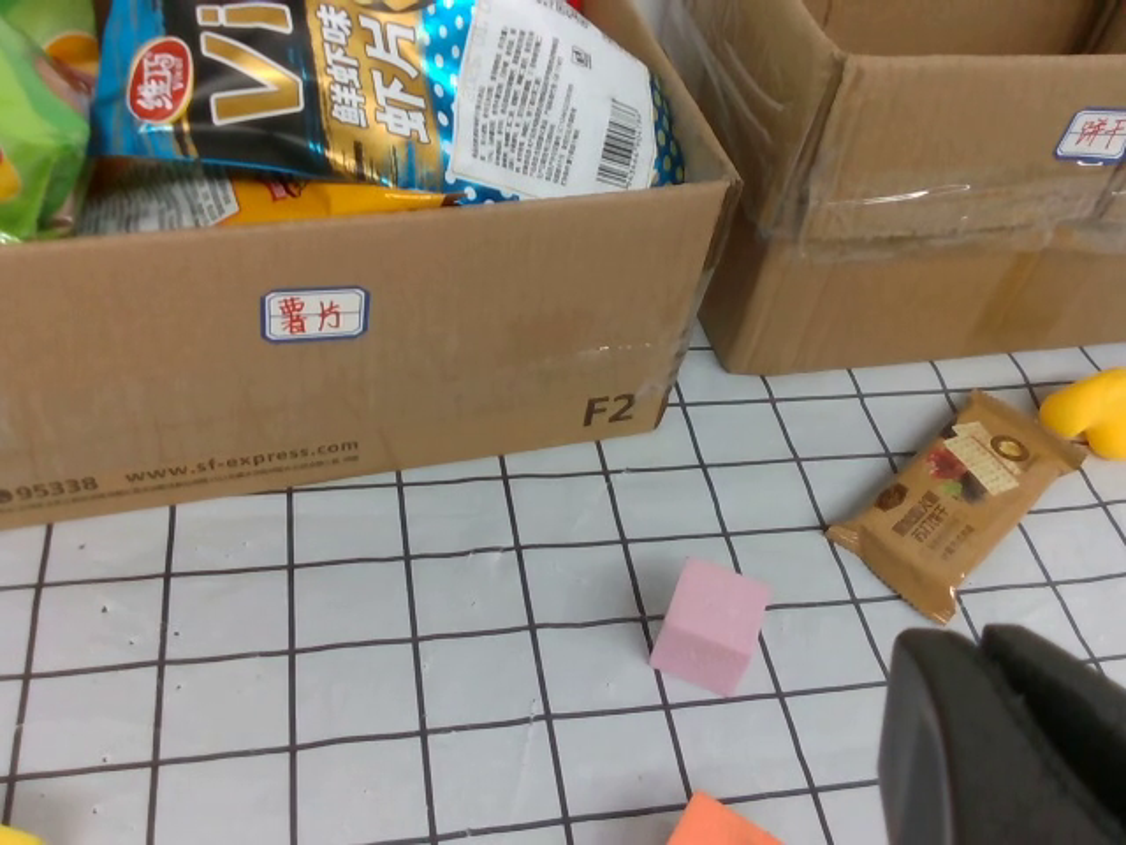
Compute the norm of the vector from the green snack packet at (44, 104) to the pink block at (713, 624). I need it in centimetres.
28.4
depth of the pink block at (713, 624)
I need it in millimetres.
403
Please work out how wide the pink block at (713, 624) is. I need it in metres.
0.034
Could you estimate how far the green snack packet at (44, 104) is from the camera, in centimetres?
31.7
